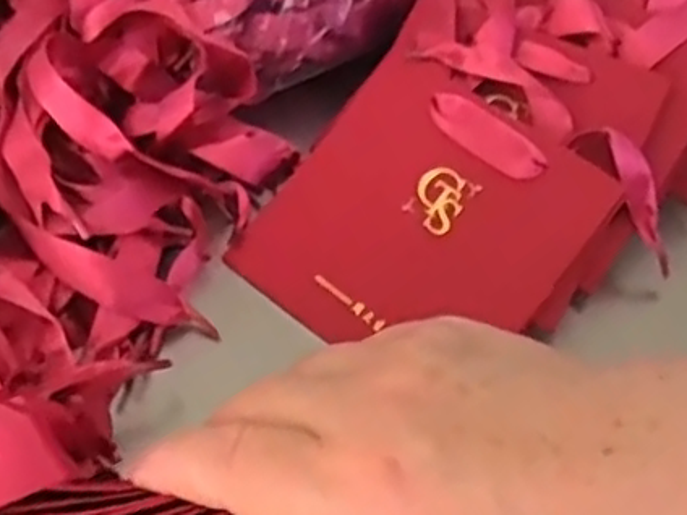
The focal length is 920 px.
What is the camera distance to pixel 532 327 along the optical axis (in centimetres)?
42.3

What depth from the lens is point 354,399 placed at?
23.2 cm

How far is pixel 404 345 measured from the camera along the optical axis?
0.247m

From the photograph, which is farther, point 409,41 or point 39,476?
point 409,41

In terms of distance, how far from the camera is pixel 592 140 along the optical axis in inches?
16.86

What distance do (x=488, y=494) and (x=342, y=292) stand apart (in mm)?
236

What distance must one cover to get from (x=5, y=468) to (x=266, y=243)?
0.728 feet

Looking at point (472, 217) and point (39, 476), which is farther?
point (472, 217)

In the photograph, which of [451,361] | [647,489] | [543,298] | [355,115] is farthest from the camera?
[355,115]

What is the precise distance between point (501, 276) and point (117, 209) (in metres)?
0.181

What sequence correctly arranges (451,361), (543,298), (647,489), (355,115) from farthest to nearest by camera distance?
1. (355,115)
2. (543,298)
3. (451,361)
4. (647,489)

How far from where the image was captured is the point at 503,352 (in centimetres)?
24.1

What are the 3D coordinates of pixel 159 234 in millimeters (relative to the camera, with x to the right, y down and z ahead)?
(-88, -11, 445)

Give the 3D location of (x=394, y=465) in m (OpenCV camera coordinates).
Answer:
(0.012, 0.048, 0.215)

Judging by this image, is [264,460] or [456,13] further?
[456,13]

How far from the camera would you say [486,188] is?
17.25 inches

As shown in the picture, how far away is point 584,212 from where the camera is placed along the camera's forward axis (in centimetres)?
42.6

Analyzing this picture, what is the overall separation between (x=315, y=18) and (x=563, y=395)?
1.035ft

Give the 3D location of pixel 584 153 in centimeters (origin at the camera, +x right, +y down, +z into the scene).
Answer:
(11.2, -4.9, 42.8)

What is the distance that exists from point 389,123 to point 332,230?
0.201 ft

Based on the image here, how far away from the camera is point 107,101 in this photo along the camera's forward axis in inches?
19.30

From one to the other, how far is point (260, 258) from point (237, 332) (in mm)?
40

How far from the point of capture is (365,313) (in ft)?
1.427
